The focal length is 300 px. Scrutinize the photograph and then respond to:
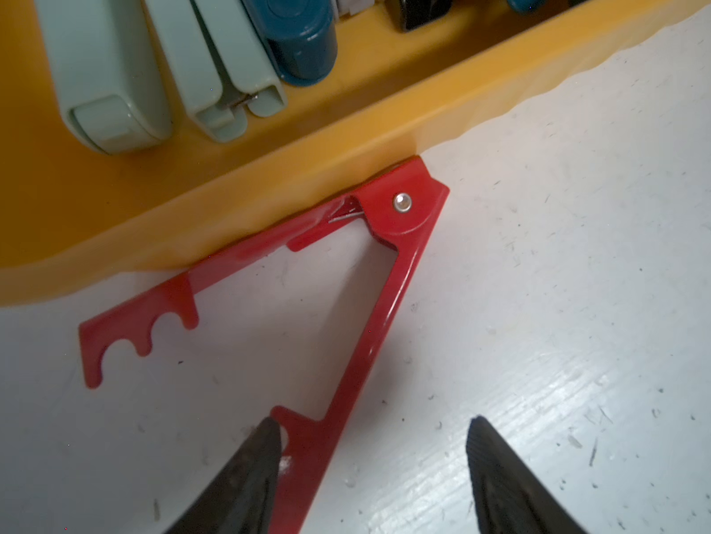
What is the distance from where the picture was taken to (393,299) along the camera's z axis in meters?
0.119

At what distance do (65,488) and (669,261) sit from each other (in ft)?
0.926

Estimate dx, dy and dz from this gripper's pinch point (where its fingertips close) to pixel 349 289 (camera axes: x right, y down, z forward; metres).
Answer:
(-0.008, -0.039, 0.039)

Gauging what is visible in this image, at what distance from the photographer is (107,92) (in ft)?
0.377

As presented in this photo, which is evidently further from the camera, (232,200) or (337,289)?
(337,289)

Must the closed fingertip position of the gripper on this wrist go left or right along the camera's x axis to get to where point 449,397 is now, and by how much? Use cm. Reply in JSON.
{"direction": "right", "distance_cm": 3.5}

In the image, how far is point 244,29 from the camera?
0.118 metres

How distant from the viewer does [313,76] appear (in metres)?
0.134

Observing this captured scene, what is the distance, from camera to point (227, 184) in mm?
68

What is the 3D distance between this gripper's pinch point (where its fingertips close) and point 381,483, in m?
0.050

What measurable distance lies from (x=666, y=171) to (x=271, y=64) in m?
0.185

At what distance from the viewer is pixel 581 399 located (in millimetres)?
125

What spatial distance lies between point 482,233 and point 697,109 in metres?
0.117

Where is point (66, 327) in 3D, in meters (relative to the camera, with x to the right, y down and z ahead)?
(-0.130, 0.026, 0.144)

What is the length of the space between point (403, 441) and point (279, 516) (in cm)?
5.3

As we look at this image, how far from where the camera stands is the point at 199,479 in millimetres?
134

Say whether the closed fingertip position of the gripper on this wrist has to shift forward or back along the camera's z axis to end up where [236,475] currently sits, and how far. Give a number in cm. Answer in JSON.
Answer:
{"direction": "back", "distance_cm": 2.3}

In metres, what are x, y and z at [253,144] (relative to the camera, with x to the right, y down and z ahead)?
(-0.047, -0.054, 0.141)

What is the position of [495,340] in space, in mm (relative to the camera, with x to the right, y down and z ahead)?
(62, 30, 129)

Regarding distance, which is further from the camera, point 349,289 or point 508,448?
point 349,289

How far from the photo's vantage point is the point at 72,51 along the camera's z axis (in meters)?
0.116

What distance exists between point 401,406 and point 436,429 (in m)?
0.017

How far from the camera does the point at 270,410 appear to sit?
13.4 centimetres

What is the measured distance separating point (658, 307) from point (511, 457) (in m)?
0.112

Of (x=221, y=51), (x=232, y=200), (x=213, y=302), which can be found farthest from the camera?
(x=213, y=302)

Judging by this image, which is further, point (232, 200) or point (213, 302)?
point (213, 302)

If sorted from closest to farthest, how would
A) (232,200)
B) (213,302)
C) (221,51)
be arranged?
(232,200), (221,51), (213,302)
